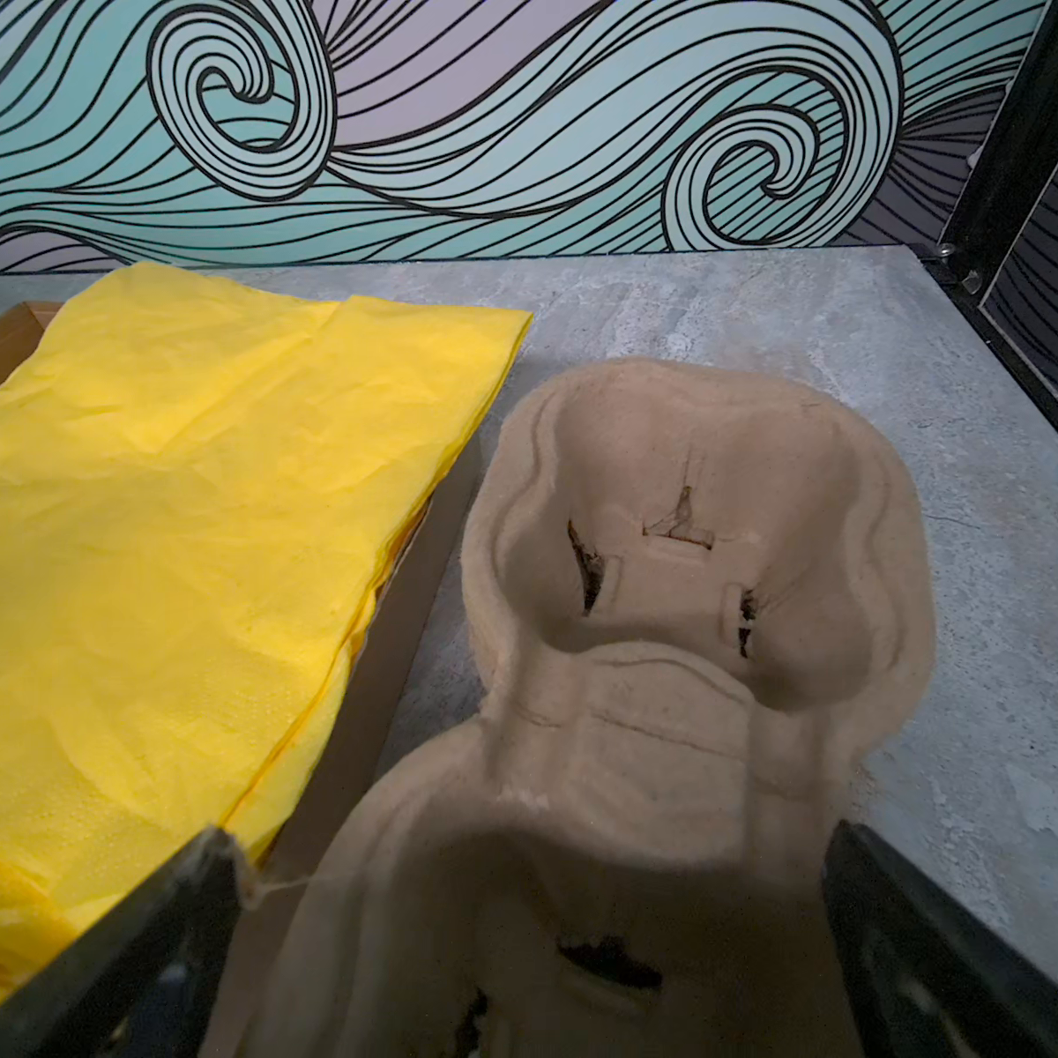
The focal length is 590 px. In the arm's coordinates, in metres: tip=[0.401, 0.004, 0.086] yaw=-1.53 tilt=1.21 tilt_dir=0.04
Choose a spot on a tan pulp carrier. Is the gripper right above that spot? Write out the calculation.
Tan pulp carrier: at (691, 567)
Going straight down, the gripper lands at: (523, 959)
Gap right in the picture ≈ 0.051 m
Gap up in the picture ≈ 0.086 m
Picture right, in the arm's axes = (cos(yaw), sin(yaw)) = (cos(-1.53), sin(-1.53)) = (0.041, -0.999)
Picture up, in the arm's axes = (-sin(yaw), cos(yaw)) = (0.999, 0.041)
Move = gap right × picture right + gap up × picture up = 0.051 × (0.041, -0.999) + 0.086 × (0.999, 0.041) = (0.088, -0.047) m
New position = tip + move = (0.401, 0.004) + (0.088, -0.047) = (0.489, -0.043) m
Length of the move = √(0.088² + (-0.047)²) = 0.100 m
Lined up (within 0.02 m)? 0.100 ≥ 0.02, so no
